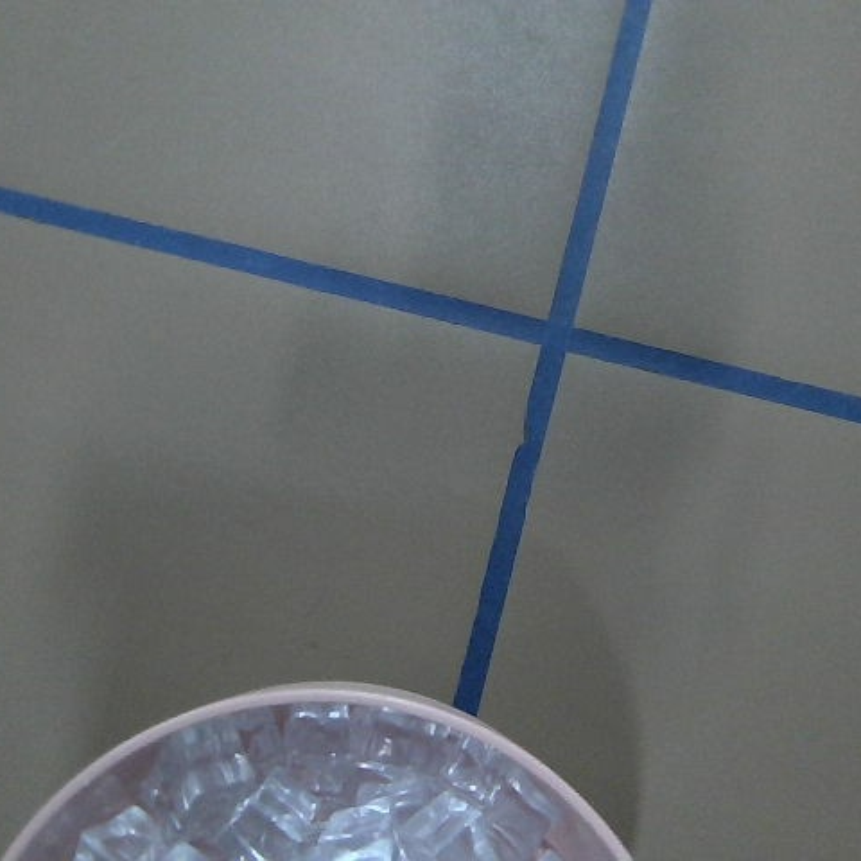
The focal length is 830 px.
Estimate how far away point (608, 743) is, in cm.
31.7
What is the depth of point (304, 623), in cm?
31.9
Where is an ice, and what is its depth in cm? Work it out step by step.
Location: (130, 834)
Opposite edges: (83, 833), (160, 833)
Apparent size = 160 - 83 = 77 px
Real size ≈ 2.4 cm
Depth = focal length · real size / apparent size = 830 · 2.4 / 77 = 25.9 cm
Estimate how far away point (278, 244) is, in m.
0.325
